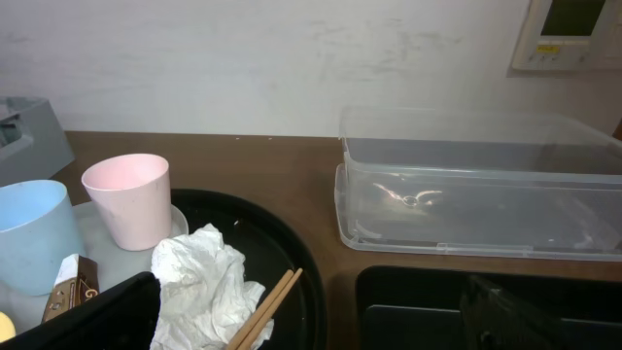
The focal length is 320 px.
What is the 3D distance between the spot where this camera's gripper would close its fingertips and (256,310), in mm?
193

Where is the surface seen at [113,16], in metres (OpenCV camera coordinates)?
(-0.333, -0.270, 0.534)

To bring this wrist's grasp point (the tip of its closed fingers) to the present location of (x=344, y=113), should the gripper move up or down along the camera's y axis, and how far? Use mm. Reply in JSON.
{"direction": "up", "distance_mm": 120}

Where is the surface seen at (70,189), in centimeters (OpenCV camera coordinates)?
(-34.4, 2.2, 45.2)

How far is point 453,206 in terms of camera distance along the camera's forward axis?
32.2 cm

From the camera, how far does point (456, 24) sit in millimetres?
522

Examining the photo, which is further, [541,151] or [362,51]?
[362,51]

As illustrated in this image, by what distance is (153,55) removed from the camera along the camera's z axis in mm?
564

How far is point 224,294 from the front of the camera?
10.24 inches

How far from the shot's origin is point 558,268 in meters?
0.326

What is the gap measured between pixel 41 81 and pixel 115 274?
20.14 inches

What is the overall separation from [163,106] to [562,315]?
2.157 ft

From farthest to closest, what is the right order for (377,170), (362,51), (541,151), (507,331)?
(362,51)
(541,151)
(377,170)
(507,331)

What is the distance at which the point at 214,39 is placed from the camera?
54.8 centimetres

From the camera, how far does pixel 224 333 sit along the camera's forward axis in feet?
0.799

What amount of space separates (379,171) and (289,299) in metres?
0.143

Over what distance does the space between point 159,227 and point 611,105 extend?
77.8 cm

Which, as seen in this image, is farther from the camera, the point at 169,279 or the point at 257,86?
the point at 257,86

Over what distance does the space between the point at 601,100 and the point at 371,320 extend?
62.6 cm

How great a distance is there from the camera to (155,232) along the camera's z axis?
12.87 inches

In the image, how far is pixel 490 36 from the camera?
529mm

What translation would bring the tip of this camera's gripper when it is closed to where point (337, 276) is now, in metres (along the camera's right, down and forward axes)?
(0.030, 0.068, 0.220)

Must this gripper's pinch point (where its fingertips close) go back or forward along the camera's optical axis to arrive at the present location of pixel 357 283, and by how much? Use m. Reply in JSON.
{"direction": "forward", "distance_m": 0.169}

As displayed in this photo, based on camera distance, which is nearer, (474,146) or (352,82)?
(474,146)

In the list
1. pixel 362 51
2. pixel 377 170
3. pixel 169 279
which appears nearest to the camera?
pixel 169 279

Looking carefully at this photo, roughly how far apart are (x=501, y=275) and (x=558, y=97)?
1.599ft

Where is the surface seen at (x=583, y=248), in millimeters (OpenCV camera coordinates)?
(303, 82, 344)
